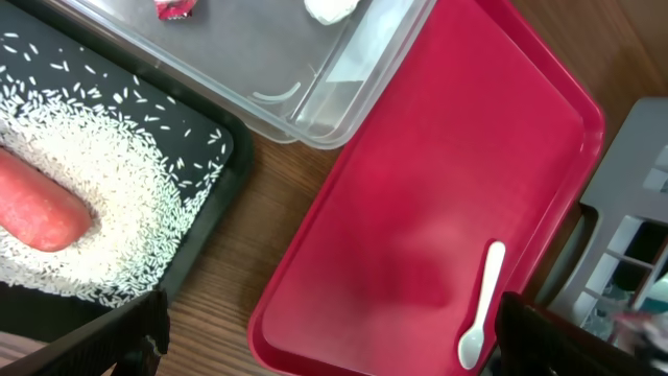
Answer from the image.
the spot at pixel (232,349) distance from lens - 306 mm
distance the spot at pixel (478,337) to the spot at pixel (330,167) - 282 mm
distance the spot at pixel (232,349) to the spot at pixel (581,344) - 302 mm
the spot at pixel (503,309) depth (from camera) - 92 mm
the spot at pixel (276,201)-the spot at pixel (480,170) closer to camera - the spot at pixel (276,201)
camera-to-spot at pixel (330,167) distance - 305 mm
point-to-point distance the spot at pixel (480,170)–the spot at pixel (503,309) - 301 mm
